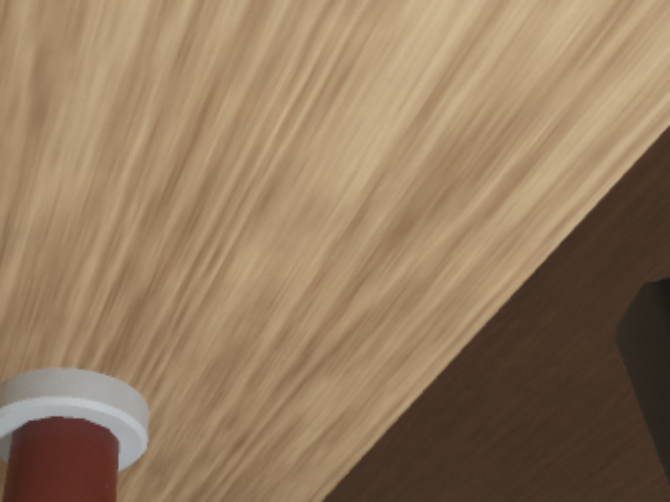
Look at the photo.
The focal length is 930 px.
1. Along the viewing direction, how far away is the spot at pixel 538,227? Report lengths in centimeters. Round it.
About 43 cm from the camera.
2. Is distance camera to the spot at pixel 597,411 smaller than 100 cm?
No
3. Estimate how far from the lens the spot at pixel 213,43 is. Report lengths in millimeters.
Estimated at 327 mm.
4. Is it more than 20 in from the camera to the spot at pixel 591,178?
No
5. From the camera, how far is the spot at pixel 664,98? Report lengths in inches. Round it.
Its depth is about 15 in.
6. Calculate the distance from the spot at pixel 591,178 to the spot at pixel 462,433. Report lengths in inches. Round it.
About 86 in apart.
